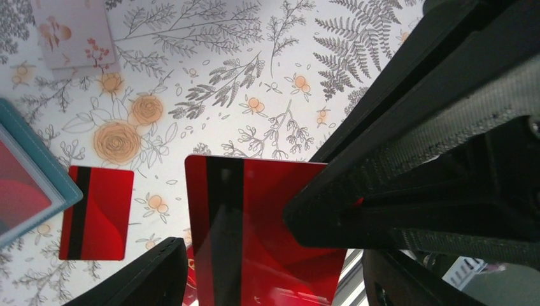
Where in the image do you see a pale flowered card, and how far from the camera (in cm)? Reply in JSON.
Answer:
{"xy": [73, 32], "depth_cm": 23.9}

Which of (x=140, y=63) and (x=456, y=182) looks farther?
(x=140, y=63)

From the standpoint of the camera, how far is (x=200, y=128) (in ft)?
0.901

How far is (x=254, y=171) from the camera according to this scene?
8.4cm

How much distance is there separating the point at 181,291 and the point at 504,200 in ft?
0.343

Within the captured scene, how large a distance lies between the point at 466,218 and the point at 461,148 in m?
0.023

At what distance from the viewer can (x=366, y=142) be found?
6.9 cm

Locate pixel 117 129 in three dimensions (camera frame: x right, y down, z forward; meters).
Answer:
(-0.142, -0.021, 0.254)

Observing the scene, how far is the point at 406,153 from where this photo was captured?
0.206ft

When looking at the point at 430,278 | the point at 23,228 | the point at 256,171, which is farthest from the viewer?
the point at 23,228

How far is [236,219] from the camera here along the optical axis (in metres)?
0.091

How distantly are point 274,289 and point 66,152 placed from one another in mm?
237

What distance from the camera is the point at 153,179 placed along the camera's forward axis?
0.866 ft

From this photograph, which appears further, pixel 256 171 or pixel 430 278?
pixel 256 171

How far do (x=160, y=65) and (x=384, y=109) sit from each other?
0.241m

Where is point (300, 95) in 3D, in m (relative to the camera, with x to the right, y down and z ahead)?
(0.033, -0.062, 0.303)

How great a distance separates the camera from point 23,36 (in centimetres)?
23.1

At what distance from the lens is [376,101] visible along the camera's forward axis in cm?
7.9

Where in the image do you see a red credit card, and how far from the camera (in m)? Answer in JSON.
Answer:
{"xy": [255, 242], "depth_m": 0.094}
